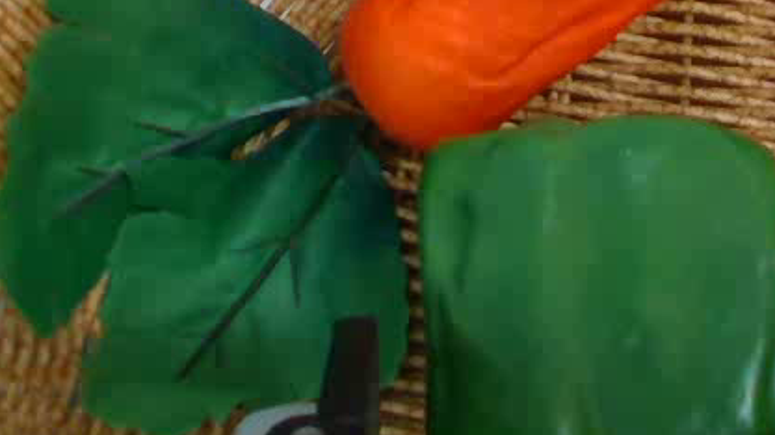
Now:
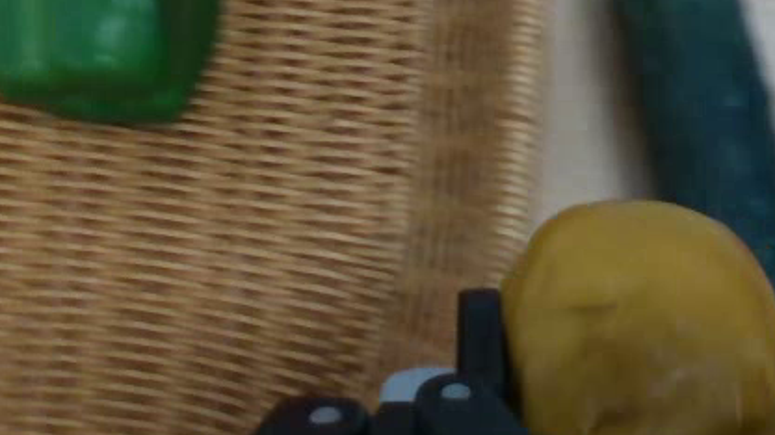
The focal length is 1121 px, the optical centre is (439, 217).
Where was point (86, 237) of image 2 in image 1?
out of view
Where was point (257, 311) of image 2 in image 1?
out of view
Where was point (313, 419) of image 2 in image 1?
on the gripper
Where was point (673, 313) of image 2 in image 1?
out of view
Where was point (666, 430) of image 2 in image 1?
out of view
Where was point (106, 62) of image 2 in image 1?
out of view
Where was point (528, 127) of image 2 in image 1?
out of view
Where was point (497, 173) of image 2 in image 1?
out of view
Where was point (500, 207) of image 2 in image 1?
out of view
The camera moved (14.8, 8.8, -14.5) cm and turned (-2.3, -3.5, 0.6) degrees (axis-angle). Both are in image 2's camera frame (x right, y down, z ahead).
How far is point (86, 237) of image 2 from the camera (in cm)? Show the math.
In image 1: out of view, so can't triangulate
Depth by eye ≈ 36.8 cm
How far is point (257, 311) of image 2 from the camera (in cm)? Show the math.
In image 1: out of view, so can't triangulate
Depth by eye ≈ 35.3 cm
